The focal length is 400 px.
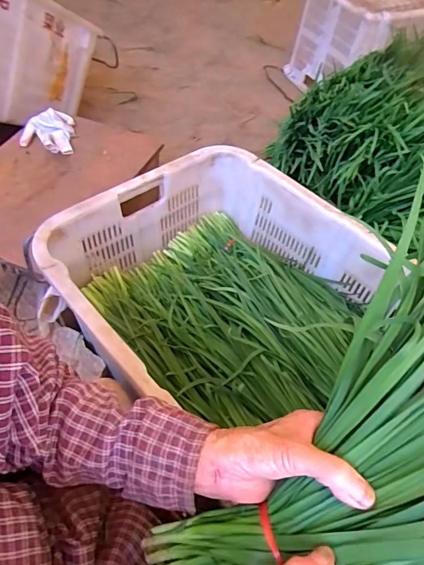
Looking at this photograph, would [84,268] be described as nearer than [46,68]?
Yes

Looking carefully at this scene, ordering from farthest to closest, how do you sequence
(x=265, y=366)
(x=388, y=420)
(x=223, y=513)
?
(x=265, y=366), (x=223, y=513), (x=388, y=420)

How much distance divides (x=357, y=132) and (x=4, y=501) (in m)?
0.895

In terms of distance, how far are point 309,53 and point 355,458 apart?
1708 millimetres

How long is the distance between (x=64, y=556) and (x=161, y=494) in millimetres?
120

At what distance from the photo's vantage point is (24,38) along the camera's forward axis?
1.026 metres

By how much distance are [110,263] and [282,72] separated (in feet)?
4.583

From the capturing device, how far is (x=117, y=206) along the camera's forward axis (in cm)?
72.1

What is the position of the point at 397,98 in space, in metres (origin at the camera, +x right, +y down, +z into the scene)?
(0.403, -0.400, 0.865)

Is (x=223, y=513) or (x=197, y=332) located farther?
(x=197, y=332)

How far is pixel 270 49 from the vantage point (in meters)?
1.900

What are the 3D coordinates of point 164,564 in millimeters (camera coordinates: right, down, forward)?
(-41, 241, 340)

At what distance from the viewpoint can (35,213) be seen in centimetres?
77.7

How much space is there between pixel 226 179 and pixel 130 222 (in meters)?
0.232

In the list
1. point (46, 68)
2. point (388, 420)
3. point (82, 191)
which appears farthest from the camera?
point (46, 68)

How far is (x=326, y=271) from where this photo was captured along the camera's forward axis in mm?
795

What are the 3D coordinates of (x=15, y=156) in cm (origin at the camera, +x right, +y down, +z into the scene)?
(-43.0, -27.5, 87.0)

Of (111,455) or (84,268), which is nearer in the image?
(111,455)

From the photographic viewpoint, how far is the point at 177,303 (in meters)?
0.693

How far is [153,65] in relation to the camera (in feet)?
5.618

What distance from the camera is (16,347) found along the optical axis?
26.3 centimetres

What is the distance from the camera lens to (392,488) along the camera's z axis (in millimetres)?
263

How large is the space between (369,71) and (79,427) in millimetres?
1166
